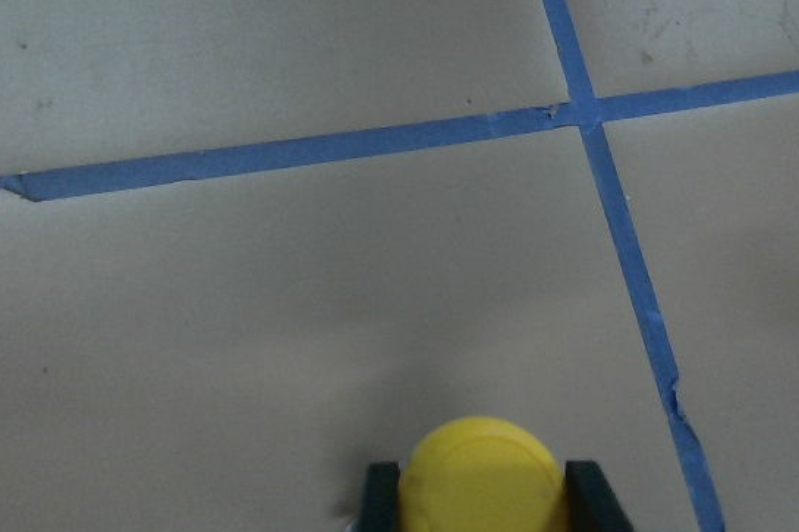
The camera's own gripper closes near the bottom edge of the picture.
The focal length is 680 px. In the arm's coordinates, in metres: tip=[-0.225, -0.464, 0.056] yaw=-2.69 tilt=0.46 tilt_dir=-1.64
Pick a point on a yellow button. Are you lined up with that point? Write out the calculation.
Yellow button: at (481, 487)
Spot straight below the gripper: (481, 508)
Gap right in the picture ≈ -0.005 m
Gap up in the picture ≈ 0.006 m
Picture right, in the arm's axes = (cos(yaw), sin(yaw)) = (cos(-2.69), sin(-2.69)) = (-0.900, -0.436)
Picture up, in the arm's axes = (-sin(yaw), cos(yaw)) = (0.436, -0.900)
Move = gap right × picture right + gap up × picture up = -0.005 × (-0.900, -0.436) + 0.006 × (0.436, -0.900) = (0.007, -0.003) m
Goal = tip + move = (-0.225, -0.464) + (0.007, -0.003) = (-0.218, -0.467) m
Distance to move = √(0.007² + (-0.003)²) = 0.008 m
Lined up (within 0.02 m)? 0.008 < 0.02, so yes
